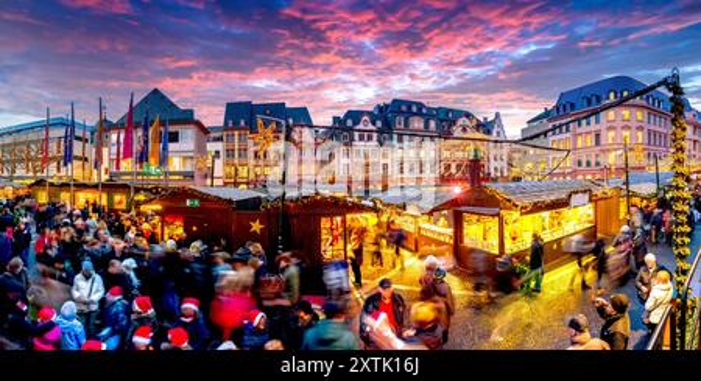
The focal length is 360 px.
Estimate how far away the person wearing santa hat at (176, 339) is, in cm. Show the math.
Opposite edges: (159, 347), (191, 347)
Actual size ≈ 24.7 cm
Size in the image = 191 - 159 = 32 px
Distance from the camera = focal length * actual size / size in the image = 360 * 24.7 / 32 = 277.9 cm
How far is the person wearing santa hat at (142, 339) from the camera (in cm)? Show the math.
Opposite edges: (142, 325), (142, 350)
Actual size ≈ 20.1 cm
Size in the image = 350 - 325 = 25 px
Distance from the camera = focal length * actual size / size in the image = 360 * 20.1 / 25 = 289.4 cm
